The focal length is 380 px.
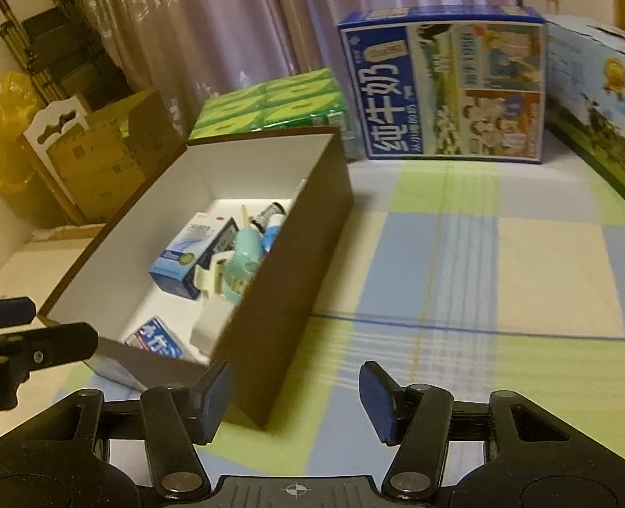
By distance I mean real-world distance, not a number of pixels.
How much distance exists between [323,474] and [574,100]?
1.986 ft

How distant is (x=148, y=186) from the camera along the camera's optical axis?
1.620 feet

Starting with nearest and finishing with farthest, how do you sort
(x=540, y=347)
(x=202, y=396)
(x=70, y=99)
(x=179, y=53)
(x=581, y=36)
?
(x=202, y=396)
(x=540, y=347)
(x=581, y=36)
(x=70, y=99)
(x=179, y=53)

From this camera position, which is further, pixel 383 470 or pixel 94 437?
pixel 383 470

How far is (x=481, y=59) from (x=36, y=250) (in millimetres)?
1621

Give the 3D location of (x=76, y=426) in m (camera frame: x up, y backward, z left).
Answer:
(-0.038, -0.070, 0.053)

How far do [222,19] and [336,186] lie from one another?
4.459 feet

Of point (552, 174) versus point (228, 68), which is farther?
point (228, 68)

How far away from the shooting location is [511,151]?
1.690 feet

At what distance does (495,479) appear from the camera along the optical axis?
0.174 ft

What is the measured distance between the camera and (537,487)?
0.049 metres

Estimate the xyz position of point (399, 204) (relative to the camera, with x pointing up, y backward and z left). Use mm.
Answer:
(67, -515, -117)

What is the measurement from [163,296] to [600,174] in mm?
659

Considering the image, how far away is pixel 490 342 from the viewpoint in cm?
33.8

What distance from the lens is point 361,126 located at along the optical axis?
571 mm

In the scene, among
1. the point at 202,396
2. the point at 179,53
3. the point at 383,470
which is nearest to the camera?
the point at 202,396

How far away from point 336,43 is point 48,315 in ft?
4.579

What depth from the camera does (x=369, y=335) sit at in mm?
380

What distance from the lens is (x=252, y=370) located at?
0.306 metres

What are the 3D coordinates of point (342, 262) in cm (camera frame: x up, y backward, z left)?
(-1.0, -46.3, -3.6)

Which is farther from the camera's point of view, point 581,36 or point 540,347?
point 581,36

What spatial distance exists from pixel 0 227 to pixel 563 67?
1.920 meters

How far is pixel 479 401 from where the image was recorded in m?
0.300
